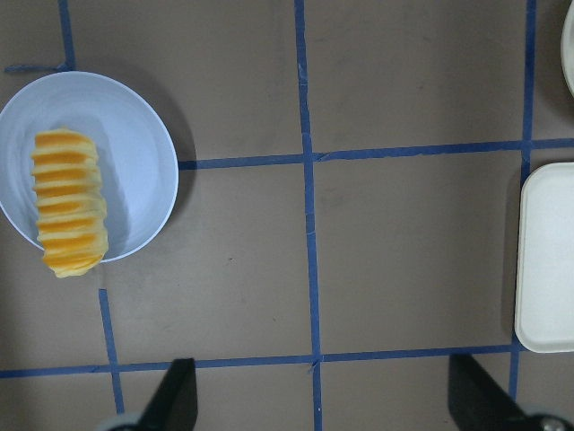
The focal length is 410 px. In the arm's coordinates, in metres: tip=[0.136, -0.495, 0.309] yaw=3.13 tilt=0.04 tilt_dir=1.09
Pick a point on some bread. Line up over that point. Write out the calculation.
Bread: at (70, 204)
Spot straight below the gripper: (305, 230)
Gap right in the image ≈ -0.236 m
Gap up in the image ≈ 0.039 m
Image right, in the arm's axes = (cos(yaw), sin(yaw)) = (cos(3.13), sin(3.13)) = (-1.000, 0.012)
Image up, in the arm's axes = (-sin(yaw), cos(yaw)) = (-0.012, -1.000)
Move = gap right × image right + gap up × image up = -0.236 × (-1.000, 0.012) + 0.039 × (-0.012, -1.000) = (0.236, -0.042) m
Target = tip + move = (0.136, -0.495) + (0.236, -0.042) = (0.372, -0.537) m
Distance to move = √(0.236² + (-0.042)²) = 0.240 m
Lined up already (within 0.02 m)? 0.240 ≥ 0.02, so no
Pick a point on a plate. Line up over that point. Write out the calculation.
Plate: at (544, 277)
Spot straight below the gripper: (305, 230)
Gap right in the image ≈ 0.278 m
Gap up in the image ≈ -0.059 m
Image right, in the arm's axes = (cos(yaw), sin(yaw)) = (cos(3.13), sin(3.13)) = (-1.000, 0.012)
Image up, in the arm's axes = (-sin(yaw), cos(yaw)) = (-0.012, -1.000)
Move = gap right × image right + gap up × image up = 0.278 × (-1.000, 0.012) + (-0.059) × (-0.012, -1.000) = (-0.277, 0.062) m
Target = tip + move = (0.136, -0.495) + (-0.277, 0.062) = (-0.141, -0.433) m
Distance to move = √((-0.277)² + 0.062²) = 0.284 m
Lined up already (within 0.02 m)? 0.284 ≥ 0.02, so no
